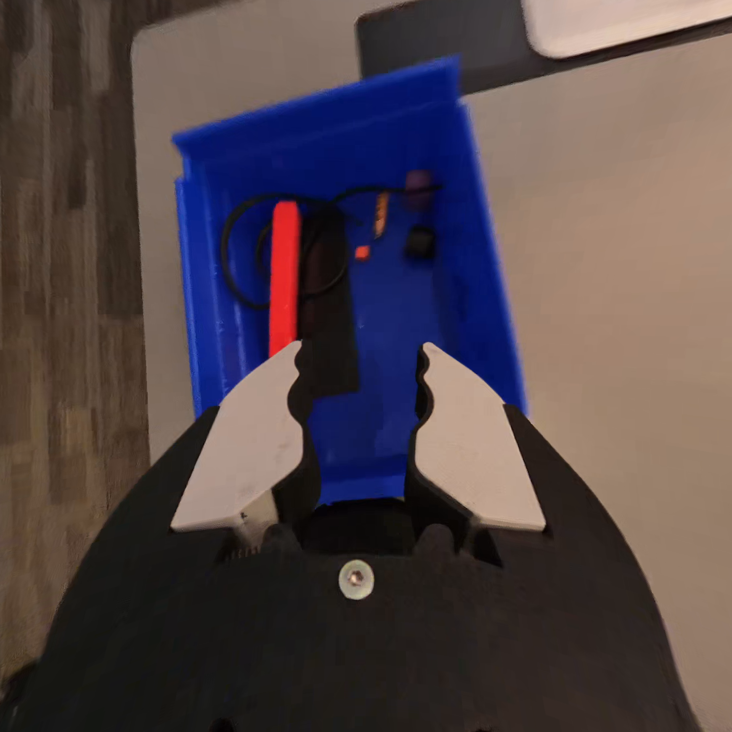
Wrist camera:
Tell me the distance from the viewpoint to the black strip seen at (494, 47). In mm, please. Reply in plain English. The z-distance from the camera to the black strip seen at (494, 47) is 303 millimeters.
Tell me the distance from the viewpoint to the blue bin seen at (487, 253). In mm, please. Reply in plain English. The z-distance from the camera to the blue bin seen at (487, 253) is 195 millimeters.
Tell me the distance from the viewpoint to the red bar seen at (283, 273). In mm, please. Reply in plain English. The z-distance from the camera to the red bar seen at (283, 273) is 278 millimeters.
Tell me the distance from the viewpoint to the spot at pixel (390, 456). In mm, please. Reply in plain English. The z-distance from the camera to the spot at pixel (390, 456) is 287 millimeters.
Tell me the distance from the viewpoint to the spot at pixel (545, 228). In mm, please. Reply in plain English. The z-distance from the camera to the spot at pixel (545, 228) is 283 millimeters.
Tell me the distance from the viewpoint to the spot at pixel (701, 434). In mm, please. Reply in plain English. The z-distance from the camera to the spot at pixel (701, 434) is 251 millimeters.
